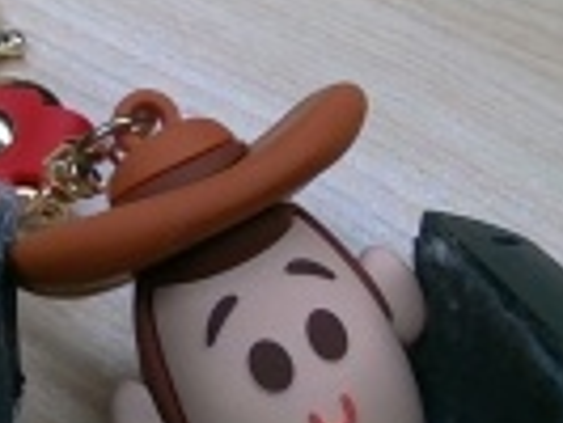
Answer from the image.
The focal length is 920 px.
Q1. How far is the surface at (476, 348) from where the picture was taken?
A: 9.0 cm
B: 5.2 cm
A1. A

Q2. I need to know: is the surface at (162, 357) over 5 cm from the camera?
A: Yes
B: No
A2. A

Q3. Depth reading at the surface at (86, 44)?
A: 7.3 cm
B: 15.0 cm
A3. B

